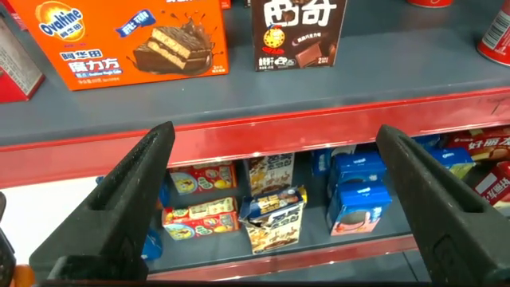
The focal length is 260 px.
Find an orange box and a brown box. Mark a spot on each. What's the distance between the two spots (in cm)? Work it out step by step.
Orange box: at (143, 40), depth ≈ 24.5 cm
Brown box: at (299, 32), depth ≈ 25.7 cm
Offset in the image plane ≈ 15.0 cm
Depth offset = 25.7 - 24.5 = 1.2 cm
Straight-line distance = √(offset in the image plane² + depth offset²) = √(15.0² + 1.2²) = 15.0 cm
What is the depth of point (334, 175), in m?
0.58
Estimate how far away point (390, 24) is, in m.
0.36
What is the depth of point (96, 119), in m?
0.24
